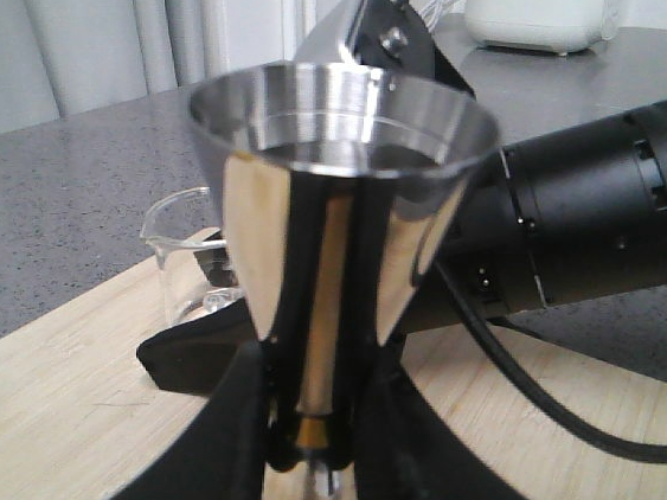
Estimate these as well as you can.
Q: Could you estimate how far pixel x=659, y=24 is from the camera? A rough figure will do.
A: roughly 102 centimeters
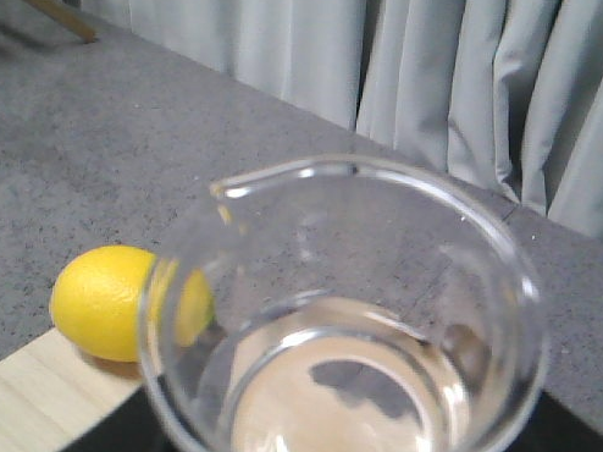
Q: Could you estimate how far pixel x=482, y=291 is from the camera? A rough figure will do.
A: roughly 14 centimeters
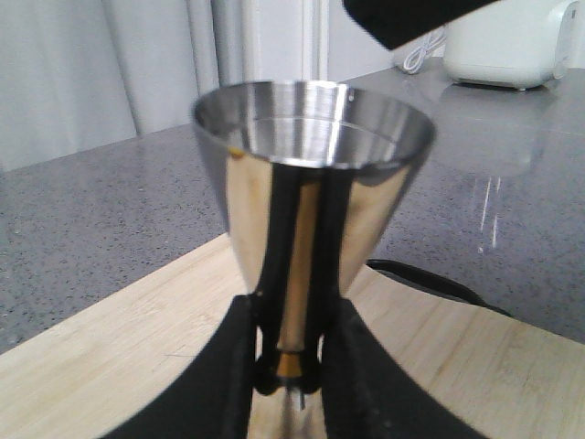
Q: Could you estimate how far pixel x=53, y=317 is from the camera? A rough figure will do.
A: roughly 28 centimeters
